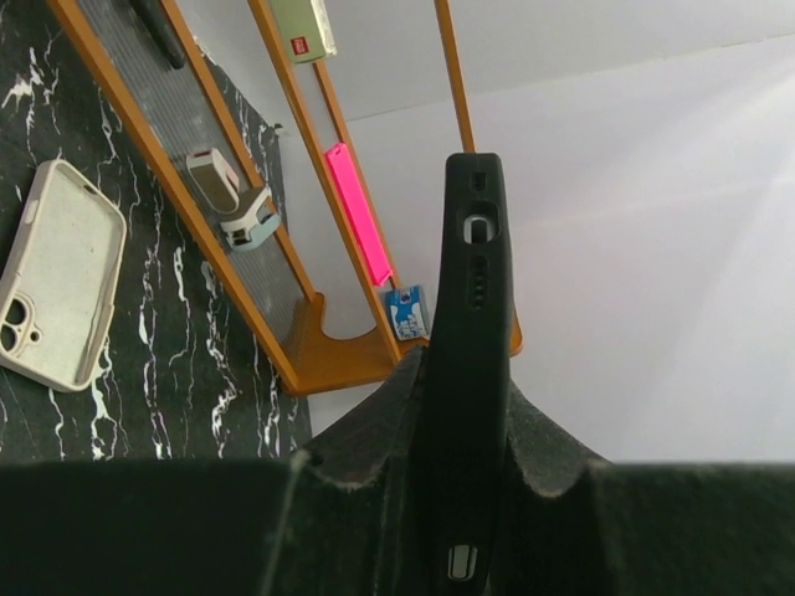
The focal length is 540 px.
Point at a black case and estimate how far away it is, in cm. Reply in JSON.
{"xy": [472, 286], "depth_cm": 9.6}
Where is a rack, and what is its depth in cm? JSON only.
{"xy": [308, 354], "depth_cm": 71.0}
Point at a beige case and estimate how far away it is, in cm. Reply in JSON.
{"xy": [55, 273], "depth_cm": 34.9}
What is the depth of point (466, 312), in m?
0.093
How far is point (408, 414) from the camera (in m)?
0.099
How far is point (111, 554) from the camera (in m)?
0.031
